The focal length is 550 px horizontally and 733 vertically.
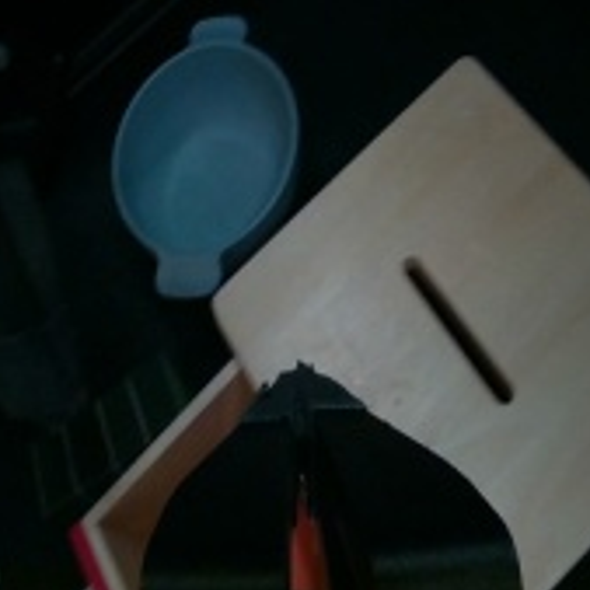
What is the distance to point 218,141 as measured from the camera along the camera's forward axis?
0.389 meters

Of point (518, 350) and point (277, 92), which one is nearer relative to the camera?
point (518, 350)

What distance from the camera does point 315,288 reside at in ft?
0.763

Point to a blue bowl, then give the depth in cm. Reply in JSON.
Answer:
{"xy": [207, 151], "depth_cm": 38.7}

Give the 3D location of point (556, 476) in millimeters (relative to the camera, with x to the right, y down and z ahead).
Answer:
(91, 48, 192)

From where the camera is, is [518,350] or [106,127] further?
[106,127]

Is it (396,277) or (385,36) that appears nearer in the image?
(396,277)

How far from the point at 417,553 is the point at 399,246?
166mm

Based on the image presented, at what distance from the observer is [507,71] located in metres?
0.375

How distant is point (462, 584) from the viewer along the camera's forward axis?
2.80 inches

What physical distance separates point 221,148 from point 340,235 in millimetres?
174

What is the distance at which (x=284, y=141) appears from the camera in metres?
0.352

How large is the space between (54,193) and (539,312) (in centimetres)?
34.1

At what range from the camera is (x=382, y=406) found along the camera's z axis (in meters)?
0.212

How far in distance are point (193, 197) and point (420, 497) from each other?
0.316m

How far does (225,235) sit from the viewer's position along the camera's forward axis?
1.184 feet

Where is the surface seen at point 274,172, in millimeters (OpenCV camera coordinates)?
(-14, -60, 366)

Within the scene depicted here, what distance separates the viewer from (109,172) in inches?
15.88
